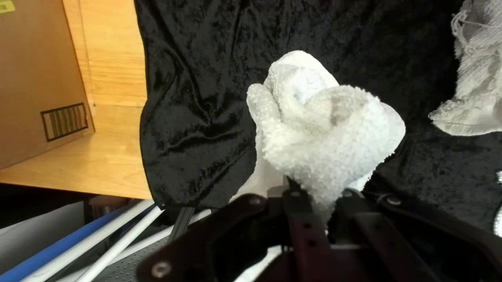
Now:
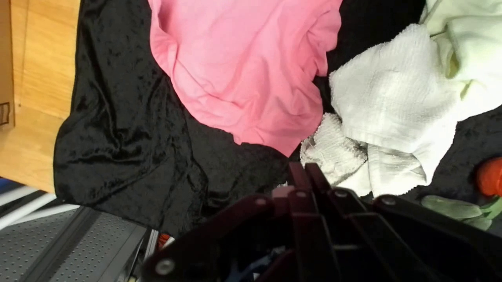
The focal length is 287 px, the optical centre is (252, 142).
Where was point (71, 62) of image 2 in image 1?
[136, 33]
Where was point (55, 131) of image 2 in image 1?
[136, 123]
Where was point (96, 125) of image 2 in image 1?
[178, 103]
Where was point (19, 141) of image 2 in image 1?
[103, 147]
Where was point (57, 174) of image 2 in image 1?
[150, 173]
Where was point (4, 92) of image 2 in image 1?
[75, 91]
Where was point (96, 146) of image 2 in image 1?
[184, 127]
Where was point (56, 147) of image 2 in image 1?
[142, 143]
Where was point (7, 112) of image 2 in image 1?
[84, 114]
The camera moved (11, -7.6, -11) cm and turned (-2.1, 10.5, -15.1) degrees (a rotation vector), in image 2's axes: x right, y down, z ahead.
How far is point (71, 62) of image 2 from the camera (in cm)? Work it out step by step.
Same point in image 1: (136, 33)
Lens distortion: small
Corrected for the turn = (136, 33) rotated by (2.1, -10.5, 15.1) degrees = (106, -26)
Disparity in y = -26 - 62 = -88 px
Pixels from centre = -26 - 142 = -168 px
Depth = (focal length · move down - pixels from centre · move ahead) / disparity = (287 · (-7.6) - (-168) · (-11)) / (-88) = (-2181.2 - 1848) / (-88) = -4029.2 / (-88) = 45.8 cm
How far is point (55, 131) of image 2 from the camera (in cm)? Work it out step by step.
Same point in image 1: (136, 123)
Lens distortion: small
Corrected for the turn = (136, 123) rotated by (2.1, -10.5, 15.1) degrees = (81, 70)
Disparity in y = 70 - 131 = -61 px
Pixels from centre = 70 - 142 = -72 px
Depth = (focal length · move down - pixels from centre · move ahead) / disparity = (287 · (-7.6) - (-72) · (-11)) / (-61) = (-2181.2 - 792) / (-61) = -2973.2 / (-61) = 48.7 cm
